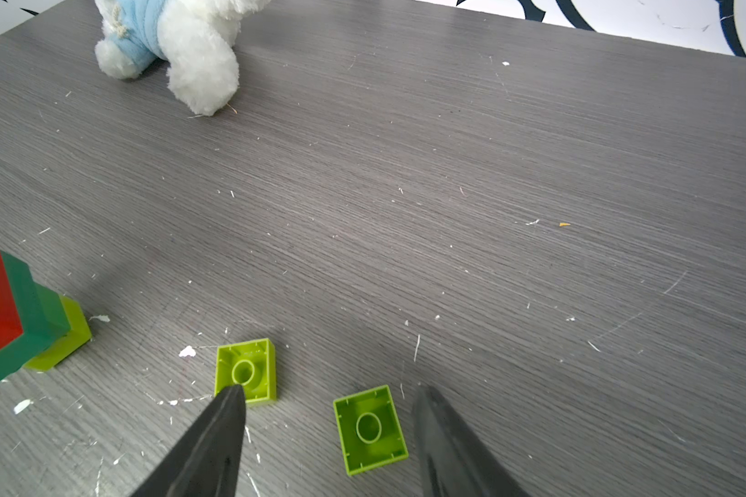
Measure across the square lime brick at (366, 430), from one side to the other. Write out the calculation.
Actual span ≈ 3.1 cm
Opposite edges: (340, 438), (398, 421)
Span in pixels = √((398 - 340)² + (438 - 421)²) = 60 px
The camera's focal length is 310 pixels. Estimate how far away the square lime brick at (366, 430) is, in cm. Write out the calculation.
Depth = focal length × actual span / span in pixels = 310 × 3.1 / 60 = 16.0 cm
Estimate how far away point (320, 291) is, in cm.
22.4
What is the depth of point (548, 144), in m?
0.286
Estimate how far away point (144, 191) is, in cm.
28.9
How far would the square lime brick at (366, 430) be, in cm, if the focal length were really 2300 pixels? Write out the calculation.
Depth = focal length × actual span / span in pixels = 2300 × 3.1 / 60 = 118.8 cm
